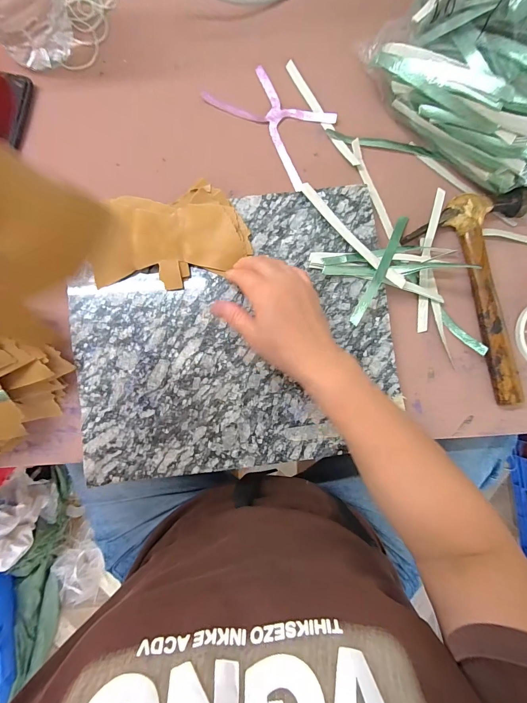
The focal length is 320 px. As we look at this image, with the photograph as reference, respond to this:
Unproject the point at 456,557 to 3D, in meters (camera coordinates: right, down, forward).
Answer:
(0.150, 0.160, 0.247)

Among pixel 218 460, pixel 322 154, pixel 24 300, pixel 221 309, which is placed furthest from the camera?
pixel 322 154

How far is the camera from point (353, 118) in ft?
1.262

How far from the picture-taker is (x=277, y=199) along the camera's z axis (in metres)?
0.365

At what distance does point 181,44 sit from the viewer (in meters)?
0.388

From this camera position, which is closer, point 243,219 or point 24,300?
point 24,300

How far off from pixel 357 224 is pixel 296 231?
0.070m

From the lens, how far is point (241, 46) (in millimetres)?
389

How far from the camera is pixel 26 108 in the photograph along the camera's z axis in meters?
0.389

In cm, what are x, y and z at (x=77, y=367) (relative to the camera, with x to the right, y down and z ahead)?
(-20.6, 1.8, 35.0)

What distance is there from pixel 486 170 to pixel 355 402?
30.2cm

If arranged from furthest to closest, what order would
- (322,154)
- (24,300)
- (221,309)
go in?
(322,154), (221,309), (24,300)

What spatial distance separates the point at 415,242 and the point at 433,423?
211mm

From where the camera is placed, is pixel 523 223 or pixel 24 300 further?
pixel 523 223

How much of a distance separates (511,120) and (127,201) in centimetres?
39.2

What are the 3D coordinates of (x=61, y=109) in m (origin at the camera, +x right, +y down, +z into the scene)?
(-0.247, -0.296, 0.388)

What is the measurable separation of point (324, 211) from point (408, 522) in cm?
32.4

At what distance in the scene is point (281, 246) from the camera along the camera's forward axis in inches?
14.26

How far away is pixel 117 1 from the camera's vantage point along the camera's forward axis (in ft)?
1.317

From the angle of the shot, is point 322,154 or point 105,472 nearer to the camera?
point 105,472

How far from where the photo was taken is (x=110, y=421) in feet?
1.138

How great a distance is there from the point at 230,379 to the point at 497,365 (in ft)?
0.964

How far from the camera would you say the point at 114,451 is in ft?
1.129
